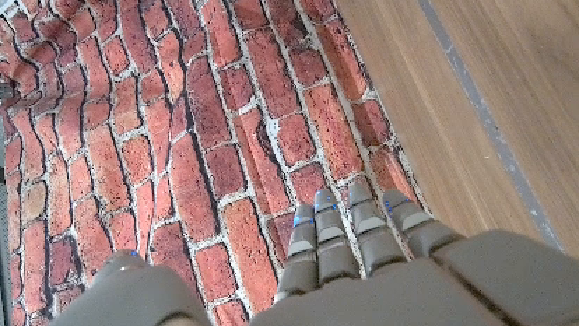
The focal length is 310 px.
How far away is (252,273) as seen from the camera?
1.701 ft

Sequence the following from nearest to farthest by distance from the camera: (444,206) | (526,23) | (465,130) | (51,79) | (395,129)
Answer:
(526,23), (465,130), (444,206), (395,129), (51,79)

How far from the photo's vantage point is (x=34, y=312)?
58.0cm

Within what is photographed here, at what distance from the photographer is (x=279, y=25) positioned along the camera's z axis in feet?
2.211

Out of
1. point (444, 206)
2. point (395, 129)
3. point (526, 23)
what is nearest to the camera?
point (526, 23)

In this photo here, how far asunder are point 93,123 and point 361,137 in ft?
1.914

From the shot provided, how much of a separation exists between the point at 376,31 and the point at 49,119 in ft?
2.447

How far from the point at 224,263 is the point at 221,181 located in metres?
0.136

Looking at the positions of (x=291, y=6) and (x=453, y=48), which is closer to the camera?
(x=453, y=48)

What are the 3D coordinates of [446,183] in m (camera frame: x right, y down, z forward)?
(0.209, 0.028, 0.416)

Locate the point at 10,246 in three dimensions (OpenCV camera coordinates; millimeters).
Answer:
(-615, 172, 663)

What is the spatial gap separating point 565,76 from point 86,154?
77.9 cm

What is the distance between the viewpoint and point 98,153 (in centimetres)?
67.5

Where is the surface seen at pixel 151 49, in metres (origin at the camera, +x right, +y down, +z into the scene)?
(-0.326, -0.240, 0.771)

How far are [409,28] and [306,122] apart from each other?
0.241m

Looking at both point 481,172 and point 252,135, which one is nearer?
point 481,172

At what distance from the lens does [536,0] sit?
199 mm

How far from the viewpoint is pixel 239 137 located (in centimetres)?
58.9

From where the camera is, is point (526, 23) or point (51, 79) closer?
point (526, 23)

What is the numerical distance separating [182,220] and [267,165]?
0.176 metres

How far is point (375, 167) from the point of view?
548 millimetres

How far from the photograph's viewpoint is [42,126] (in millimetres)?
750

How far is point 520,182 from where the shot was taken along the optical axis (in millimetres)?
264
